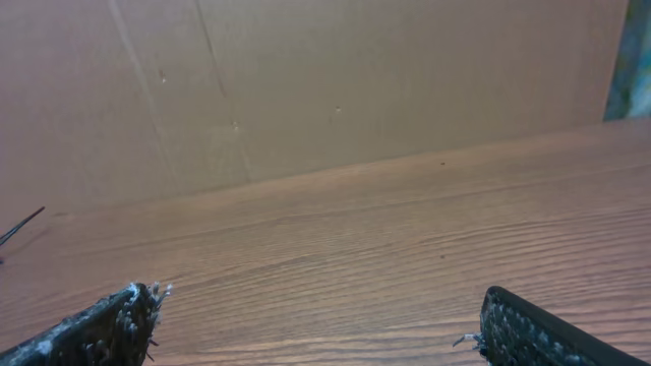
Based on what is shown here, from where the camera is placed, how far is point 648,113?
58.5cm

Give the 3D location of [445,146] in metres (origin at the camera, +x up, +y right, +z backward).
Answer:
(0.065, 0.230, -0.618)

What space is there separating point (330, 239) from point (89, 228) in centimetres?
47.5

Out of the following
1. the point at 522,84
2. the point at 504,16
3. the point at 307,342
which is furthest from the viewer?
the point at 522,84

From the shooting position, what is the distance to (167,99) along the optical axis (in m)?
0.590

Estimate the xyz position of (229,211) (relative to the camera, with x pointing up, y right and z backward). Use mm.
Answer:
(-52, -158, -560)

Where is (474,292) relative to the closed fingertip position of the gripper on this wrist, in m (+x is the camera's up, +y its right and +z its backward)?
(-0.071, 0.145, -0.218)

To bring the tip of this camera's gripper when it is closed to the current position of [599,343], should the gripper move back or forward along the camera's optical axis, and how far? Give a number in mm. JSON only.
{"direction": "back", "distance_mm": 32}

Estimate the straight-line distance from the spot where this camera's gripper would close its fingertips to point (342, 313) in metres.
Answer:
0.245

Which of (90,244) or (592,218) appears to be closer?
(592,218)

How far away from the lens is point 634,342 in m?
0.245

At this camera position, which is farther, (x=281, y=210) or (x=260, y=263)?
(x=281, y=210)

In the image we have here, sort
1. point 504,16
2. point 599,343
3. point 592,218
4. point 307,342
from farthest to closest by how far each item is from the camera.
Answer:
point 504,16
point 592,218
point 307,342
point 599,343

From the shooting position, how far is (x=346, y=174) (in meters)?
0.601

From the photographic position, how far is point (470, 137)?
24.00 inches

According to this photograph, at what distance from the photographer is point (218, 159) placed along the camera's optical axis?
637 mm

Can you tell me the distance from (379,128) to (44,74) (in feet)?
1.979

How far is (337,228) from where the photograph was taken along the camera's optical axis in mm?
454

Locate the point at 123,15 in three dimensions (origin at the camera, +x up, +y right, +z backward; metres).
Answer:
(0.271, -0.326, -0.535)

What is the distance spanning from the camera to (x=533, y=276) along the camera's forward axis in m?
0.316

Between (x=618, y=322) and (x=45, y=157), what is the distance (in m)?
0.883

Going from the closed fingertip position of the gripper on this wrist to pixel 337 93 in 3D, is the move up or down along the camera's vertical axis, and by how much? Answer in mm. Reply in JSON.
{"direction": "up", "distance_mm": 190}

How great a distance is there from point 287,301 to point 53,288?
353 millimetres

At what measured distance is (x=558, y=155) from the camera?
0.516 meters

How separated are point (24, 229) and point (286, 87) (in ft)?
1.976

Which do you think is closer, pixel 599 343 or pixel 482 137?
pixel 599 343

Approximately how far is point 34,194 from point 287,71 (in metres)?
0.589
